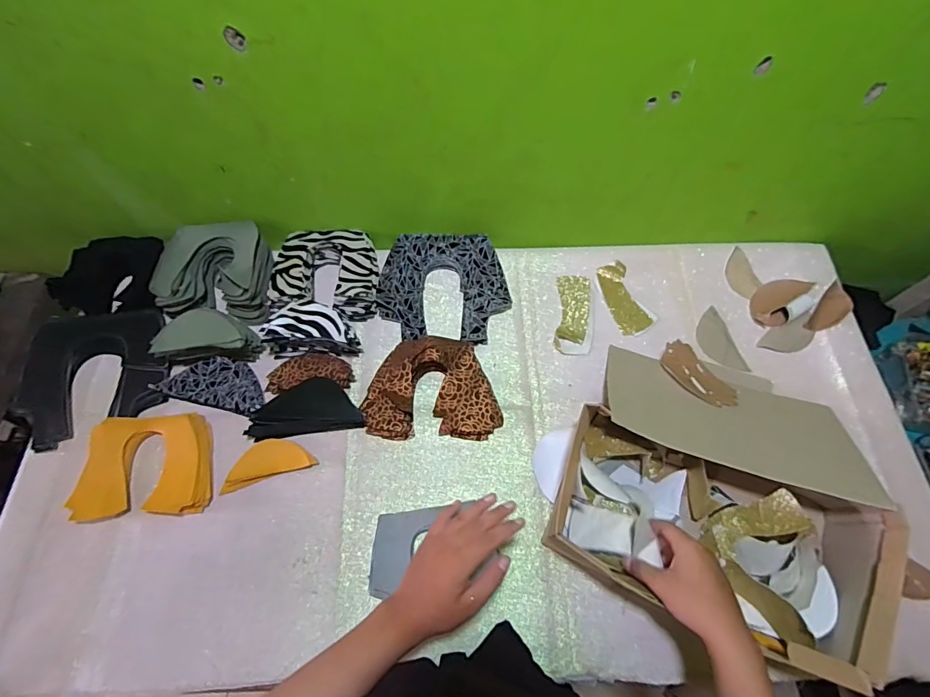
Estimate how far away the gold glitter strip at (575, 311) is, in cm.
70.7
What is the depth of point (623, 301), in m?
0.704
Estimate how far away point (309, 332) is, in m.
0.618
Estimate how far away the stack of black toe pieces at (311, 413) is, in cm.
61.8
